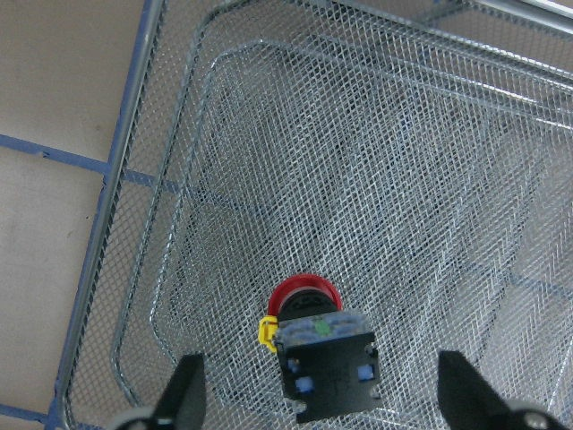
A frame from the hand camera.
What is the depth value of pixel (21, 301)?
Looks like 37.0 cm.

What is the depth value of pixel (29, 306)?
Looks like 37.1 cm.

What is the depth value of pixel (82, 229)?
Looks like 36.5 cm.

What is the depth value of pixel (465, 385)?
Looks like 12.3 cm.

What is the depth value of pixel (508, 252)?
Looks like 34.4 cm.

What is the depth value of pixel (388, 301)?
Looks like 33.8 cm.

